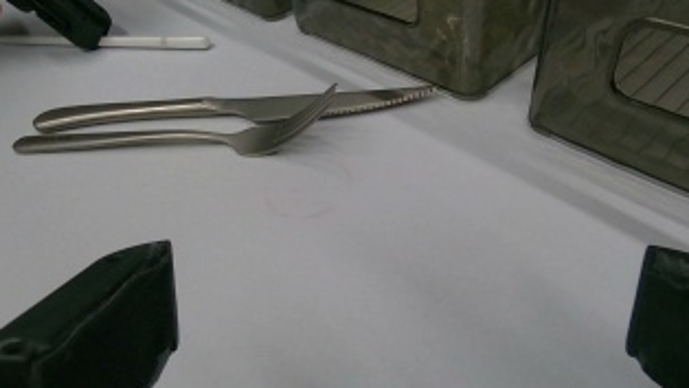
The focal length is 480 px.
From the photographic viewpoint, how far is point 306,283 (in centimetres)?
17.9

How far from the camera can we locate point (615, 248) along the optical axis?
16.8 centimetres

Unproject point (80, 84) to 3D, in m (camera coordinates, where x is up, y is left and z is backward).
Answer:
(0.072, 0.174, -0.320)

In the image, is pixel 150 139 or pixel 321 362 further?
pixel 150 139

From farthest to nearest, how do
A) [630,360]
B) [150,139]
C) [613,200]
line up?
1. [150,139]
2. [613,200]
3. [630,360]

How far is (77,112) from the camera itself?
0.927 feet

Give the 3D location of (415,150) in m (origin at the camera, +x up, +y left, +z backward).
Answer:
(0.020, -0.033, -0.223)

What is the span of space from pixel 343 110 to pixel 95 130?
0.144 m

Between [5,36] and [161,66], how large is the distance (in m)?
0.173

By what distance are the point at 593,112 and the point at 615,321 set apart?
0.088 meters

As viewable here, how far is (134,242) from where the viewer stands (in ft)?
0.681

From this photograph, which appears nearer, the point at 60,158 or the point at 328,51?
the point at 60,158

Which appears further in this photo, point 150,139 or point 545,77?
point 150,139

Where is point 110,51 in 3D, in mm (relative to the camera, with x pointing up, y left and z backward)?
(102, 167, -348)

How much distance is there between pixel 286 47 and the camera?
31.2cm

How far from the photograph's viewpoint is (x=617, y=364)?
0.456 feet

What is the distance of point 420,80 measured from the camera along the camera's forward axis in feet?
0.860

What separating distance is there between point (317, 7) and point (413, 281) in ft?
0.639

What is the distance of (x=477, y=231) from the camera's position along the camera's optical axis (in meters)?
0.184

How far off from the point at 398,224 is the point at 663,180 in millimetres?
107

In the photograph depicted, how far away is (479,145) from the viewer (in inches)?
8.61

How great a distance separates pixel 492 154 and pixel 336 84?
0.088 metres

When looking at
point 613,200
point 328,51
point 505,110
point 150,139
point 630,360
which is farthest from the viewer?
point 328,51
